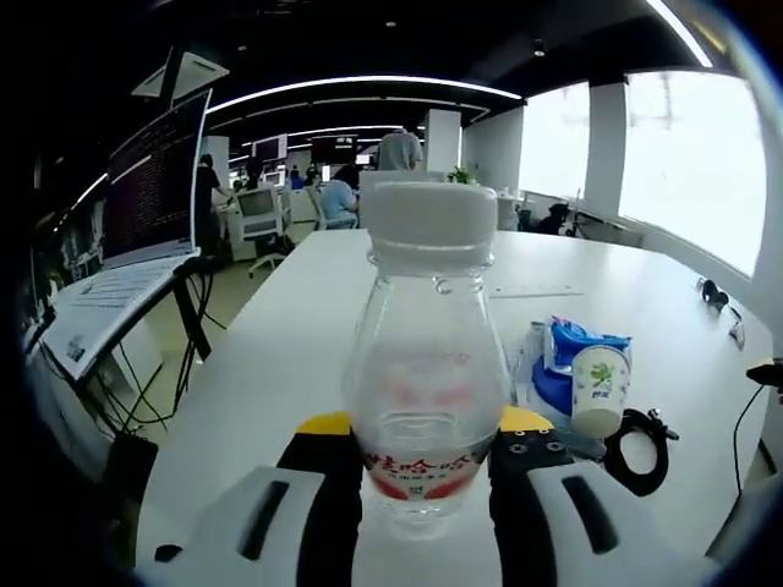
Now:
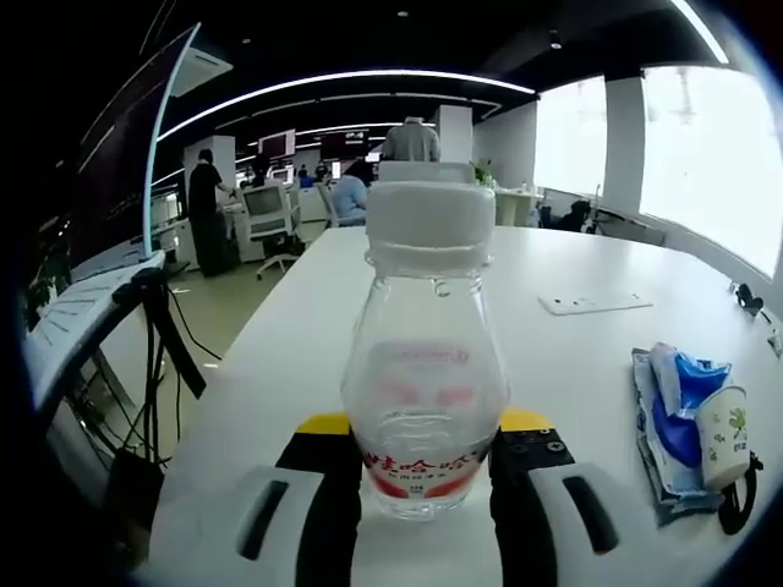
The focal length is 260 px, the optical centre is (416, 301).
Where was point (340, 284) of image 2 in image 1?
[318, 275]
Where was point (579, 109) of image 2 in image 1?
[563, 114]
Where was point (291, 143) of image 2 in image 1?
[284, 147]
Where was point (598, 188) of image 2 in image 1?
[579, 192]
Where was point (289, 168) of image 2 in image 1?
[281, 170]
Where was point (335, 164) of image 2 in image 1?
[325, 167]
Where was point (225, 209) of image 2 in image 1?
[219, 209]
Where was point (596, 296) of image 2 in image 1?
[524, 285]
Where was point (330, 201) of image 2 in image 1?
[319, 203]
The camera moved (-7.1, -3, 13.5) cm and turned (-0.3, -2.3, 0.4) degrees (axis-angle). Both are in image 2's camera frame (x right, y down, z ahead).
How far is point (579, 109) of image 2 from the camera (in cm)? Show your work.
Match in image 1: (563, 114)
Lens distortion: too large to triangulate
Estimated depth ~ 226.3 cm
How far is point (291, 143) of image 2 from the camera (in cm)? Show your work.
Match in image 1: (284, 147)
Lens distortion: too large to triangulate
Estimated depth ~ 228.1 cm
